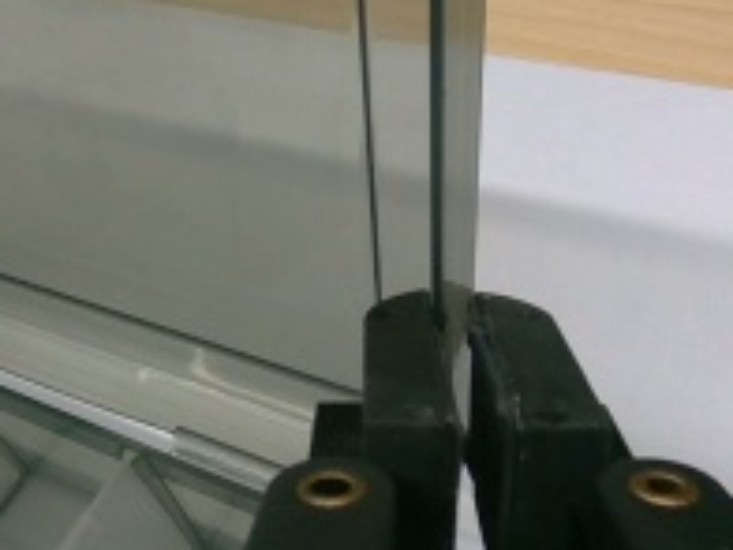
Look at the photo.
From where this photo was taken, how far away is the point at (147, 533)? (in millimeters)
138mm
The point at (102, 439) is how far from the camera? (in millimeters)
130mm
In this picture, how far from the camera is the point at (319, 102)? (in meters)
0.089m
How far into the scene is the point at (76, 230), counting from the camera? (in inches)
5.1in
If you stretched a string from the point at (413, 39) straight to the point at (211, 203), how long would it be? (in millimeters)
39mm
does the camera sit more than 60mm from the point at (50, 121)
Yes
